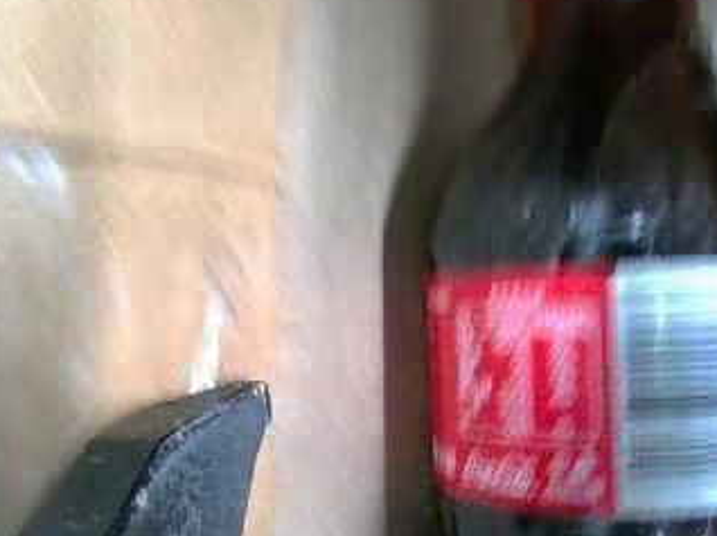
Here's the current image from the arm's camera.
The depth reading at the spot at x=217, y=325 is 0.10 m.
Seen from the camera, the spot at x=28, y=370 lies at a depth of 0.09 m.
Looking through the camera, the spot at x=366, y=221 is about 0.14 m away.
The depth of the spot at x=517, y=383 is 0.11 m.
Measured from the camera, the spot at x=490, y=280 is 0.11 m away.
